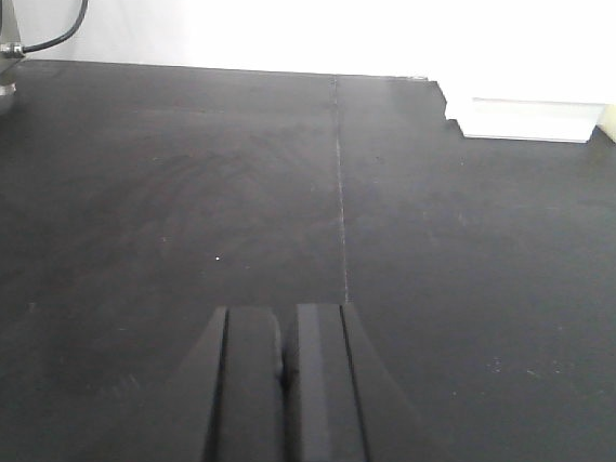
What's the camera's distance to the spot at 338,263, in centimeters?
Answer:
39.2
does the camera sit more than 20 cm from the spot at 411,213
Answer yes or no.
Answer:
yes
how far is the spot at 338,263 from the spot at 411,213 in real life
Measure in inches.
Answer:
3.9
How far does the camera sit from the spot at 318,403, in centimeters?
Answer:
8.4
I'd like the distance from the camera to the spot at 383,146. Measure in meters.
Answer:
0.562
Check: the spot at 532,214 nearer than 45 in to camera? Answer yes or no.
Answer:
yes
